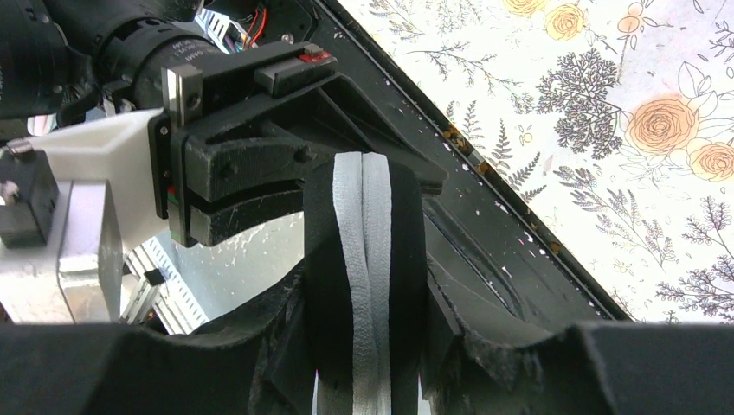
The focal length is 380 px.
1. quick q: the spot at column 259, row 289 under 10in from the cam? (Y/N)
N
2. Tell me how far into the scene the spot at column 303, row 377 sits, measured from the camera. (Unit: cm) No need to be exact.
About 10cm
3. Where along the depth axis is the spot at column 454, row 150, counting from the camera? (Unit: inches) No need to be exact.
About 14in
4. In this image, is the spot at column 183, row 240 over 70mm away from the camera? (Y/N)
Y
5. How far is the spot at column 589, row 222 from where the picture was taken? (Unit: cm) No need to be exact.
About 30cm
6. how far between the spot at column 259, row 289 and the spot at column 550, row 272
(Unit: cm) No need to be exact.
About 37cm
